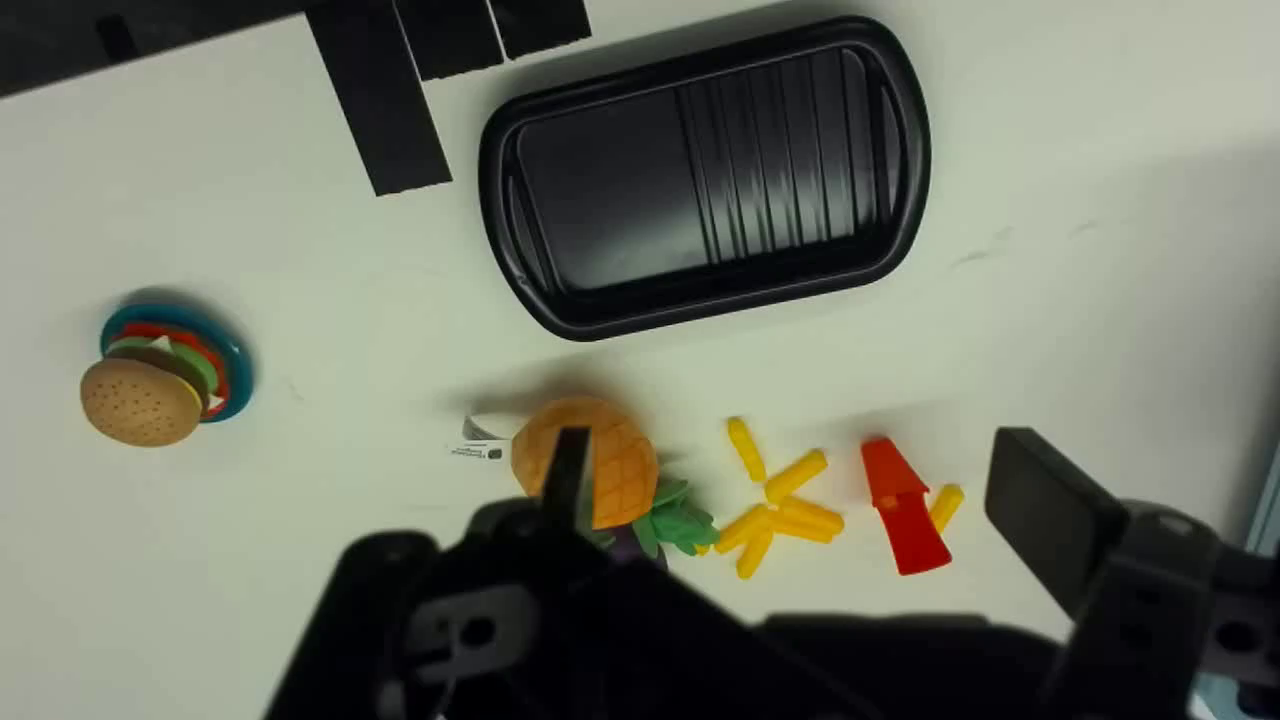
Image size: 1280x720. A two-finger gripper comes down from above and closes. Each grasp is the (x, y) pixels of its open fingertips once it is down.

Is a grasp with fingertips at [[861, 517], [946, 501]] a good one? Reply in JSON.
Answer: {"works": true}

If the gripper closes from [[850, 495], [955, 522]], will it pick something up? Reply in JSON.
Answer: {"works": true}

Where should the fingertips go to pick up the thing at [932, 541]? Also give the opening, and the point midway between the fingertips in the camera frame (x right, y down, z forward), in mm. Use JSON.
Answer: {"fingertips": [[864, 514], [935, 493]], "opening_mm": 52, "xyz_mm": [184, 101, 528]}

